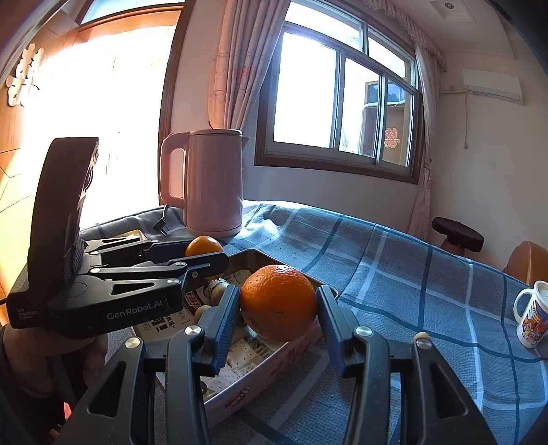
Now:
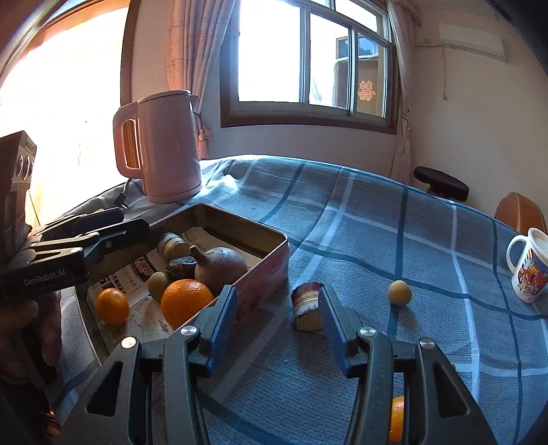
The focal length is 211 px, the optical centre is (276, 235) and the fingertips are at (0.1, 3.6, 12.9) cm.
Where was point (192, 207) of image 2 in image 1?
[245, 251]
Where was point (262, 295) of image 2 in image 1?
[312, 340]
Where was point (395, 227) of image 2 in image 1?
[419, 284]
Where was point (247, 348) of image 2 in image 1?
[299, 384]
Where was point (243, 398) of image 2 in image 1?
[296, 426]
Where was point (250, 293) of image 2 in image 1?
[306, 339]
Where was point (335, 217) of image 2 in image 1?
[368, 273]
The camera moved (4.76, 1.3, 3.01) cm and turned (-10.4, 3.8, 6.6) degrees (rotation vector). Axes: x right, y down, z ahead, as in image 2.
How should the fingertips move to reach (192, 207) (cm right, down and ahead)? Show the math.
In image 1: (245, 251)
Lens distortion: too large to triangulate
Estimated depth ≈ 26.5 cm
Right of the camera ≈ -11.2 cm
Down from the camera ≈ -3.8 cm
Offset = (right, down, depth) - fingertips = (-11.2, -3.8, 26.5) - (0.1, 3.6, 12.9) = (-11.3, -7.4, 13.6) cm
Is that point where the fingertips would close? no
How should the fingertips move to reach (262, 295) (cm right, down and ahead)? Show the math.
In image 1: (312, 340)
Lens distortion: too large to triangulate
Estimated depth ≈ 18.7 cm
Right of the camera ≈ -1.3 cm
Down from the camera ≈ 5.5 cm
Offset = (right, down, depth) - fingertips = (-1.3, 5.5, 18.7) - (0.1, 3.6, 12.9) = (-1.4, 1.9, 5.8) cm
Is that point where the fingertips would close? no
